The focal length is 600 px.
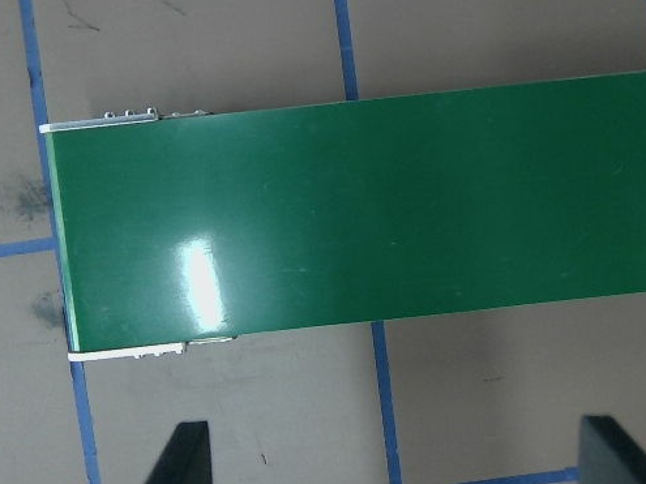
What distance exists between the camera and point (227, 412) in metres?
0.495

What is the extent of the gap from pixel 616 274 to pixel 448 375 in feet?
0.503

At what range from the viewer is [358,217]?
1.341 ft

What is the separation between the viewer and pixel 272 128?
404 millimetres

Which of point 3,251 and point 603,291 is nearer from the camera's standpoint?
point 603,291

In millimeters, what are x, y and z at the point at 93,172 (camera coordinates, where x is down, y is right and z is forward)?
(-47, -154, 409)

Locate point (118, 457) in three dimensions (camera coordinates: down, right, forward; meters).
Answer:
(0.173, -0.164, 0.500)

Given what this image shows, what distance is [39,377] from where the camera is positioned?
1.625 ft

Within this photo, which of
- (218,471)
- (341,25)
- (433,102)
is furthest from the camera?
(218,471)

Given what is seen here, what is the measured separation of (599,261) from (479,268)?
0.083 m

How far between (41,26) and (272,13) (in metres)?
0.179

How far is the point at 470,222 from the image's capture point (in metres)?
0.407

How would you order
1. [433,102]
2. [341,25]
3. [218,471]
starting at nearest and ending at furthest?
[433,102], [341,25], [218,471]

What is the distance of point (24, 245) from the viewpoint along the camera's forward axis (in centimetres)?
48.5

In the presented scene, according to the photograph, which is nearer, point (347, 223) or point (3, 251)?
point (347, 223)

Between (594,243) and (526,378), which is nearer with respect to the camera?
(594,243)

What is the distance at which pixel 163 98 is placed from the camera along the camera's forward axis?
470mm

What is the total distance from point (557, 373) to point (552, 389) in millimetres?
13

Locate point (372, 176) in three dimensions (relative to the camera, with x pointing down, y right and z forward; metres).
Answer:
(-0.044, 0.034, 0.406)

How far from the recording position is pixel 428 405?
0.490m

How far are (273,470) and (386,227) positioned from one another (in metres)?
0.229

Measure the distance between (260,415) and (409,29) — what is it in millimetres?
328

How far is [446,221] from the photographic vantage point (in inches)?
16.05
